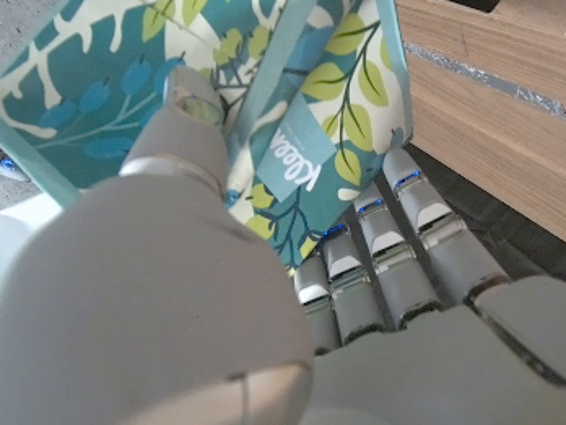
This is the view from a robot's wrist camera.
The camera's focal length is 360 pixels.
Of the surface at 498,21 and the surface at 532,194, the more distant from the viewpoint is the surface at 532,194.
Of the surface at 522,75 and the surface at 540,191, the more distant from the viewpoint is the surface at 540,191.
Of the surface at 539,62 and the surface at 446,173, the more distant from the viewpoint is the surface at 446,173.
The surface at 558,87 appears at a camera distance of twenty-eight centimetres.
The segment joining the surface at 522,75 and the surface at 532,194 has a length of twenty centimetres.
